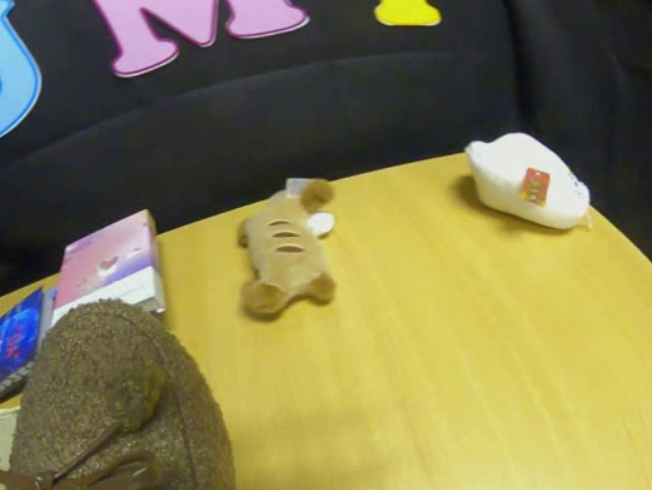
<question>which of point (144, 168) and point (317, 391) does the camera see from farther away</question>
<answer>point (144, 168)</answer>
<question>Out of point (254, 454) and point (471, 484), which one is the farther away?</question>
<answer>point (254, 454)</answer>
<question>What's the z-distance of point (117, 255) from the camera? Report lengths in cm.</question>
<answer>~52.8 centimetres</answer>
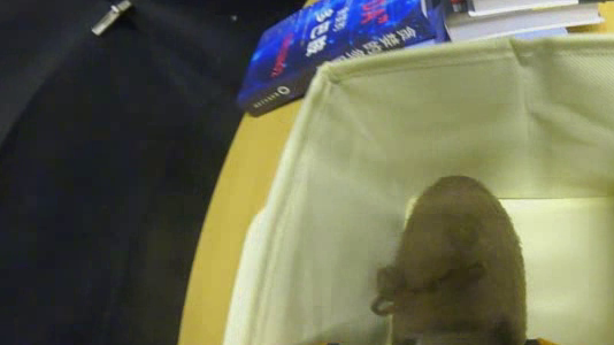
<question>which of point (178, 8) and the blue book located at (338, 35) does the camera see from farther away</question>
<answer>point (178, 8)</answer>
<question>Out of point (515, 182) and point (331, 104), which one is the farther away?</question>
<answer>point (515, 182)</answer>
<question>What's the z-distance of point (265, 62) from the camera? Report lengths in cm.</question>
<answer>~49.4 centimetres</answer>
